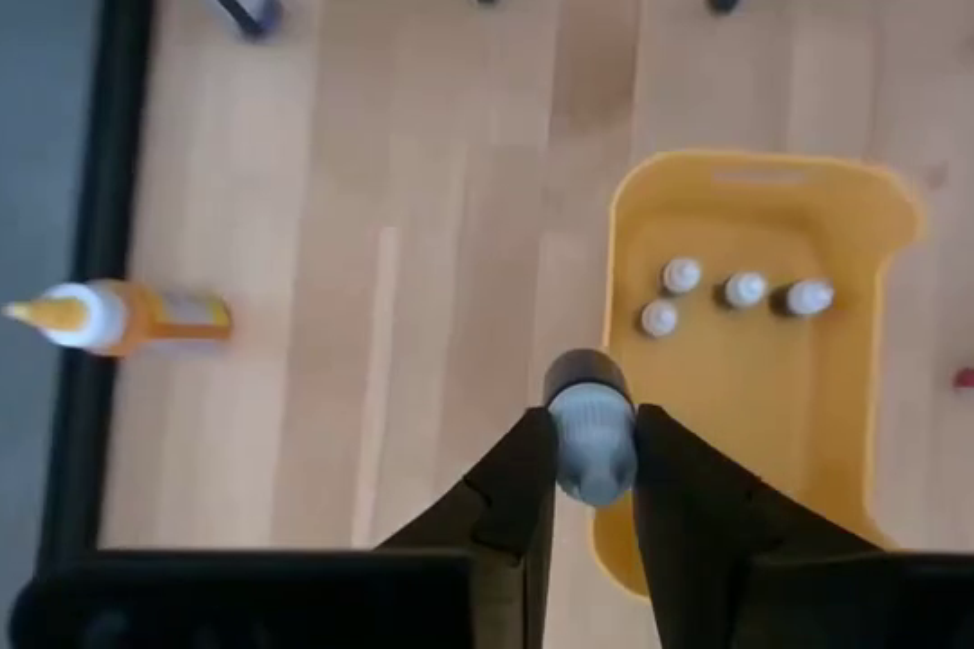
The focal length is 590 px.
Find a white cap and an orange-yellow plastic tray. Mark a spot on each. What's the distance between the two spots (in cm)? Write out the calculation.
White cap: at (684, 269), depth ≈ 30.5 cm
Orange-yellow plastic tray: at (760, 377), depth ≈ 33.5 cm
Gap in the image plane ≈ 7.8 cm
Depth gap = 33.5 − 30.5 = 3.0 cm
Distance = √(gap in the image plane² + depth gap²) = √(7.8² + 3.0²) = 8.4 cm
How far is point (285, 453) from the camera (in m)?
0.335
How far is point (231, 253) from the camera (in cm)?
34.0
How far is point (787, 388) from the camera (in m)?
0.335
